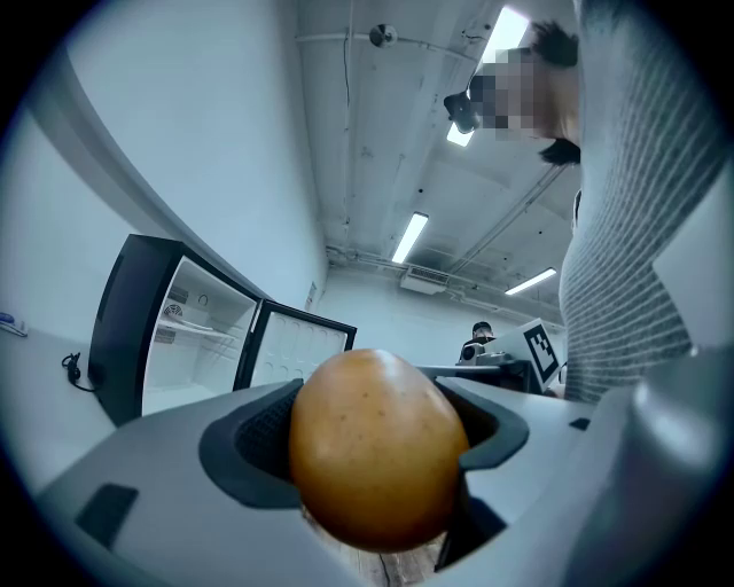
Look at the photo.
Give me the range from the camera to the surface at (375, 299). In cm, please. Digits only.
Answer:
399
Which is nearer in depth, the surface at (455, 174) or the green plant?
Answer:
Not in this picture
Check whether the surface at (526, 267) lies at a greater depth than the orange fruit.
Answer:
Yes
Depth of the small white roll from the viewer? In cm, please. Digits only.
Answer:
Small white roll not found
how far is it the surface at (244, 241) to the surface at (346, 320)
In cm, please. Digits only.
Answer:
283
